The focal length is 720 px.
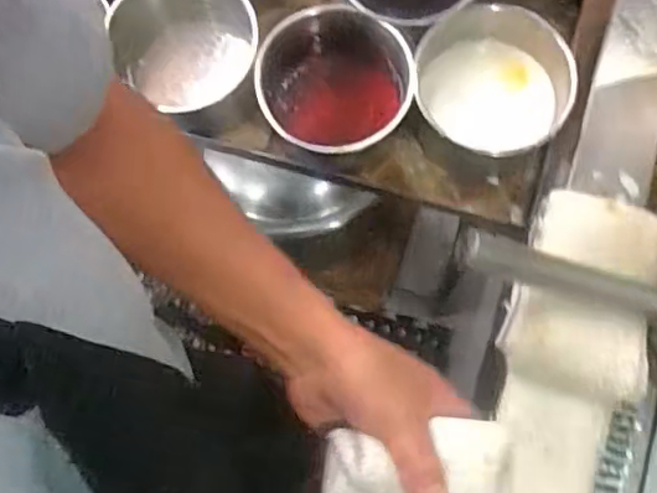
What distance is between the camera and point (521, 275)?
0.599 m

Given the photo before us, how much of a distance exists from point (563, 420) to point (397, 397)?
25.6cm

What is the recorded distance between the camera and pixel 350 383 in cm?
43.7

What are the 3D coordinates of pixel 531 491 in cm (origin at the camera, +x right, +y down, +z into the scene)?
(17.7, 21.3, 63.1)

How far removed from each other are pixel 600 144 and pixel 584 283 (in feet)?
0.582

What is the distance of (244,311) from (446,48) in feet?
1.357

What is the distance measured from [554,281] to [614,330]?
6.3cm

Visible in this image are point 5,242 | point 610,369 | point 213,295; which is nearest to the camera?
point 5,242

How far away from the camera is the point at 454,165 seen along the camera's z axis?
29.84 inches

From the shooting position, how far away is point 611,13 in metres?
0.723

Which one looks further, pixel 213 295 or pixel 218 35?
pixel 218 35

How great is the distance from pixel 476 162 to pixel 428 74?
103mm

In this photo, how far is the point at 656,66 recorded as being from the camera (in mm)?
719

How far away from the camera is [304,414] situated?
45.7 centimetres

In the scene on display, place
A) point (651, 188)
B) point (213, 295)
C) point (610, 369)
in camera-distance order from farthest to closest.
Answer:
point (651, 188) > point (610, 369) > point (213, 295)

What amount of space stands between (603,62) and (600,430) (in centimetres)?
37.1

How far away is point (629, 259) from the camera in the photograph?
62.5cm

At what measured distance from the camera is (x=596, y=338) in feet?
1.985

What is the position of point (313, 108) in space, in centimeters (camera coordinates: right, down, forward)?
(-1.6, -14.5, 76.0)

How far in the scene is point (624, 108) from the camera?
2.321ft

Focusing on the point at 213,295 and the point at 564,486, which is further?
the point at 564,486

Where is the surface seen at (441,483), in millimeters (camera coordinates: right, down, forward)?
(66, 138, 422)

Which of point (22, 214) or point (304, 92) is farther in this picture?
point (304, 92)
